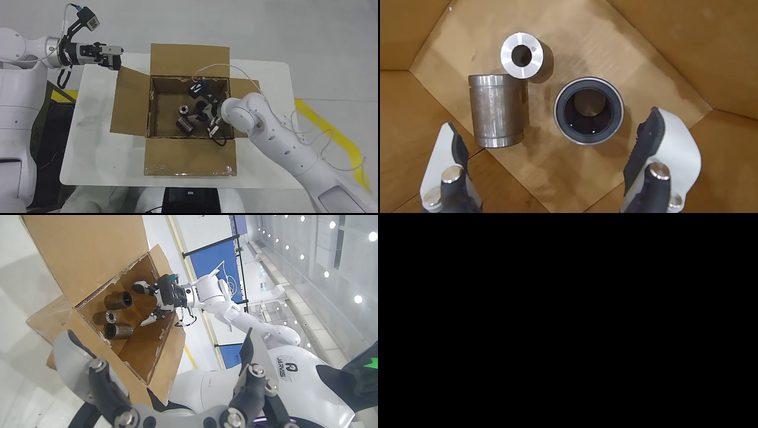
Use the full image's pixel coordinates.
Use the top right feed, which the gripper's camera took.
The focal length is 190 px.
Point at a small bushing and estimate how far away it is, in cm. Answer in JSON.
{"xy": [526, 55], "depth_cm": 17.0}
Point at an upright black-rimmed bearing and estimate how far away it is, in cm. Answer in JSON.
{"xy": [589, 110], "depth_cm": 20.3}
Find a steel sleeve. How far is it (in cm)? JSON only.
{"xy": [495, 110], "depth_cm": 17.3}
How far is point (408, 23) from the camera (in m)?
0.19
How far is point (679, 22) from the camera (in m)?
0.12
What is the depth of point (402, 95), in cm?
20.2
